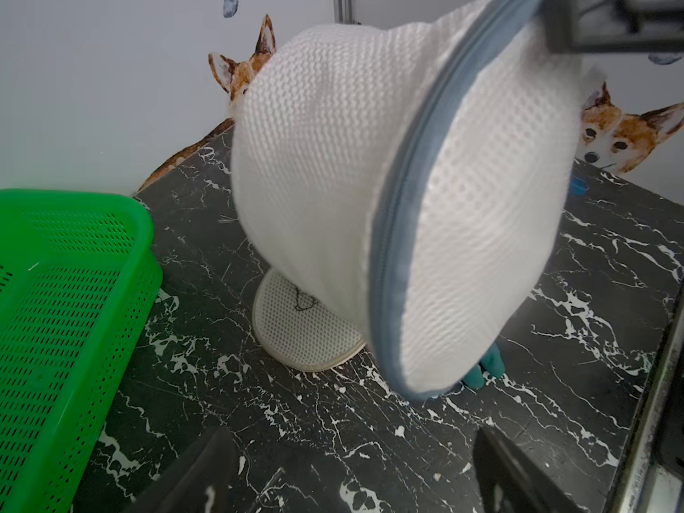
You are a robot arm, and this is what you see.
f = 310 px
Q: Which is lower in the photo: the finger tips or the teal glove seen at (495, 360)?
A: the finger tips
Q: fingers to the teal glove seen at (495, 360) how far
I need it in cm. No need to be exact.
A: 30
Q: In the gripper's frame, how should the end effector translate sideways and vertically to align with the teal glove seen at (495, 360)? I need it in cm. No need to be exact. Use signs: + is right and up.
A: (16, -15)
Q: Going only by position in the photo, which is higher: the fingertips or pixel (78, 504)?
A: the fingertips
